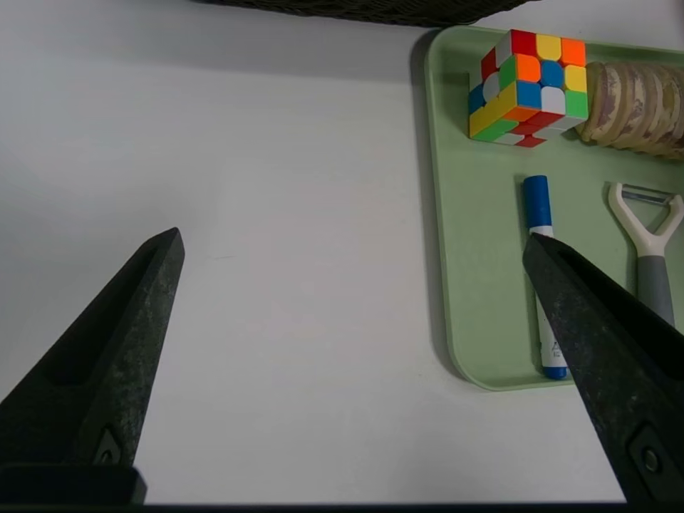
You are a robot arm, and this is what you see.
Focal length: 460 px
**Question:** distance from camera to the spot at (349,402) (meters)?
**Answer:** roughly 0.293 m

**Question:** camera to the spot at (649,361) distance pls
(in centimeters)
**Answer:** roughly 8.3 cm

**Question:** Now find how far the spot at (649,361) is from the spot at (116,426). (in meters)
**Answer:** roughly 0.094 m

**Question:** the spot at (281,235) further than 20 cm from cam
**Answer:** yes

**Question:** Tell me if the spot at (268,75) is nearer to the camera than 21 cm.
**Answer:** no

